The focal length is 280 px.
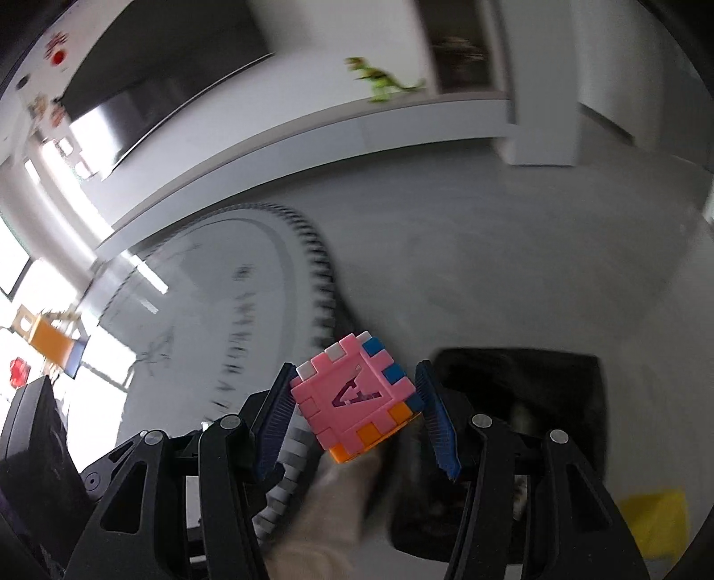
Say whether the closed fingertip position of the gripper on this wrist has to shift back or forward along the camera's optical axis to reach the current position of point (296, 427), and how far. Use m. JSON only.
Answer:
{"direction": "forward", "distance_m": 0.110}

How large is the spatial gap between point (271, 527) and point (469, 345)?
2.086 ft

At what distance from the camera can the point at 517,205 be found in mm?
926

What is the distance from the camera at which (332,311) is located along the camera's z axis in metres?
0.308

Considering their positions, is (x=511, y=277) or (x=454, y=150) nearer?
(x=511, y=277)

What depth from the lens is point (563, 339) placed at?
0.586 meters

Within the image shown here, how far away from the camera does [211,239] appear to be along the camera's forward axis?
0.523m

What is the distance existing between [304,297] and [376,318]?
0.508m

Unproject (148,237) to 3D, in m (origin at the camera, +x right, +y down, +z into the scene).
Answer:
(-1.855, -0.564, 1.874)

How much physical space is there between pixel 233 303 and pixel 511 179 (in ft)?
4.096

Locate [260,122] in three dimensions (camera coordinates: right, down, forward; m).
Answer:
(-0.550, -1.023, 1.259)

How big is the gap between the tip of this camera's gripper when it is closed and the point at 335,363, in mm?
24

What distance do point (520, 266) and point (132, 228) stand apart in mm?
2421

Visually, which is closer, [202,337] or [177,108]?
[202,337]

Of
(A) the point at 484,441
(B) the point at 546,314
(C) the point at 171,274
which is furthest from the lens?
(B) the point at 546,314

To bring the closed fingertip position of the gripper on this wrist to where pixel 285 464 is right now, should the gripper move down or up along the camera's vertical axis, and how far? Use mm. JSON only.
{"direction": "down", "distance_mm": 116}

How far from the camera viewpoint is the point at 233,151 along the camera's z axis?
49.58 inches

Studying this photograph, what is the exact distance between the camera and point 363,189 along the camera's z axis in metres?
1.287

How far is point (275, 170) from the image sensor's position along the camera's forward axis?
48.36 inches

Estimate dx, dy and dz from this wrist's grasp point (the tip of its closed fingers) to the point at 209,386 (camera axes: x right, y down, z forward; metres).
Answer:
(-0.185, 0.070, 0.166)

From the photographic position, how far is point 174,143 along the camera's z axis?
1.295 m

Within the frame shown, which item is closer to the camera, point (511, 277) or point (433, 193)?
point (511, 277)

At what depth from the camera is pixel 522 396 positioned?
395mm

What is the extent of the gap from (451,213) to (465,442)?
3.493ft

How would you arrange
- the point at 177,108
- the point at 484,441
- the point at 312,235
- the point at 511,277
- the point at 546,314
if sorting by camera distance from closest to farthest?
the point at 484,441, the point at 312,235, the point at 546,314, the point at 511,277, the point at 177,108

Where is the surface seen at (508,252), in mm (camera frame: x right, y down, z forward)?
(510, -164, 813)

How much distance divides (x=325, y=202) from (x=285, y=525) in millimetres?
1332
